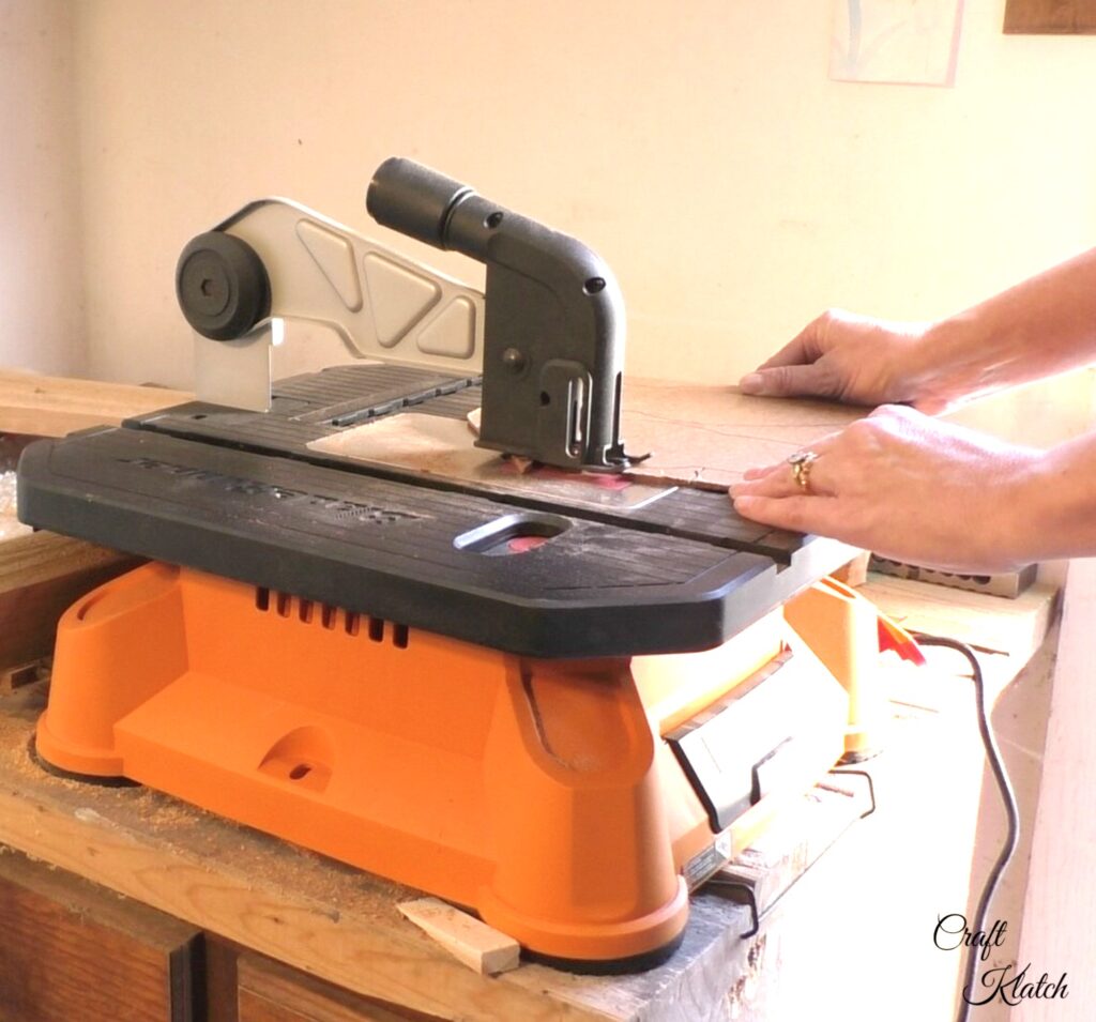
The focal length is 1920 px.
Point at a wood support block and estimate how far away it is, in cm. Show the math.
Position in the image: (463, 935)
Opposite edges: (404, 901), (516, 966)
Span in pixels = √((516 - 404)² + (966 - 901)²) = 129 px
Real span ≈ 6.4 cm
Depth = focal length · real span / span in pixels = 1920 · 6.4 / 129 = 95.3 cm
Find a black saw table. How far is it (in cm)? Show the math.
Position in the image: (420, 521)
Opposite edges: (26, 456), (834, 567)
Span in pixels = √((834 - 26)² + (567 - 456)²) = 816 px
Real span ≈ 43.6 cm
Depth = focal length · real span / span in pixels = 1920 · 43.6 / 816 = 102.6 cm
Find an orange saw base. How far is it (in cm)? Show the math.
Position in the image: (425, 749)
Opposite edges: (58, 667), (760, 826)
Span in pixels = √((760 - 58)² + (826 - 667)²) = 720 px
Real span ≈ 37.6 cm
Depth = focal length · real span / span in pixels = 1920 · 37.6 / 720 = 100.3 cm
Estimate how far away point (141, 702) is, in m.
1.074
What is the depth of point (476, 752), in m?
0.992
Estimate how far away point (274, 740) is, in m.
1.035
